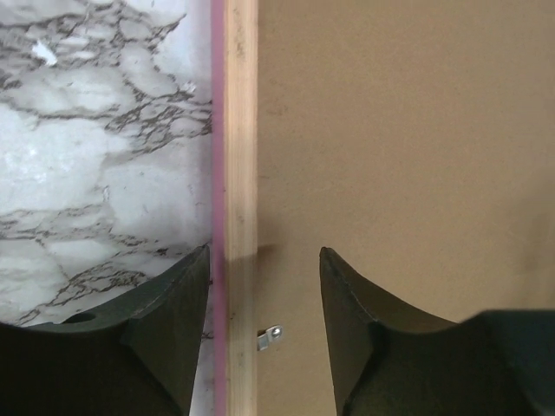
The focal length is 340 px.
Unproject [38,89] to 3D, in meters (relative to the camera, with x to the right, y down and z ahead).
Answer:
(-0.093, -0.047, 0.129)

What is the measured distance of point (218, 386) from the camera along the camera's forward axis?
164 millimetres

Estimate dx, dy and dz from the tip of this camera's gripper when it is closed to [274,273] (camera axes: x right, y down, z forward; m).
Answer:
(0.004, 0.013, 0.028)

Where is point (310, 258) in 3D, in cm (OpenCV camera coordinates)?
(1.6, 2.5, 18.6)

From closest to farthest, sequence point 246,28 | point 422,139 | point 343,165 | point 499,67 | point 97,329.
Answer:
point 97,329
point 246,28
point 343,165
point 422,139
point 499,67

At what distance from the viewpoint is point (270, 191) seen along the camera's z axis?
0.17 metres

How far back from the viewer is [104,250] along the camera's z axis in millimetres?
144

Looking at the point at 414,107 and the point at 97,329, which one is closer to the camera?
the point at 97,329

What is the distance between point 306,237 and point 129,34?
0.410 ft

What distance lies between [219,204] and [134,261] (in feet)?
0.15

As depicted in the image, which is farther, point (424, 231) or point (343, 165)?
point (424, 231)

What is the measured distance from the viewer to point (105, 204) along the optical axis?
0.466 feet

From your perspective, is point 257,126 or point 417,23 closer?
point 257,126

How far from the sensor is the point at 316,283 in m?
0.19

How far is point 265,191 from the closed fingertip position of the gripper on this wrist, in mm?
36

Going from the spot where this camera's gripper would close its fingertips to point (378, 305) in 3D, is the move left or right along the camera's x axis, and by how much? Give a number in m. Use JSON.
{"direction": "right", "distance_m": 0.031}

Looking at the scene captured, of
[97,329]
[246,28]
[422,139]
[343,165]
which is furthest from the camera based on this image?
[422,139]

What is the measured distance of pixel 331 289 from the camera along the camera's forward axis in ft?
0.37

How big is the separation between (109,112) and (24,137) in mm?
32

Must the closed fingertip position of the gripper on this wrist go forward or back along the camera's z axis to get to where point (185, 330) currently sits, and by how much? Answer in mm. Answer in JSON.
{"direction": "back", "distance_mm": 42}

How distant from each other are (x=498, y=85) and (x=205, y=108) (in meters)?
0.21

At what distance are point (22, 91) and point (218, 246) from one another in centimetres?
9.8

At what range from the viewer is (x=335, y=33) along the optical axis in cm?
17.7

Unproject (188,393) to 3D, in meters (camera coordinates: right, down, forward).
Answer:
(-0.030, 0.060, 0.112)

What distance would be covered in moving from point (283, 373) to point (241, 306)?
0.05m

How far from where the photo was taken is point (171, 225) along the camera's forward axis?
6.09 inches

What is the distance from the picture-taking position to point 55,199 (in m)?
0.13
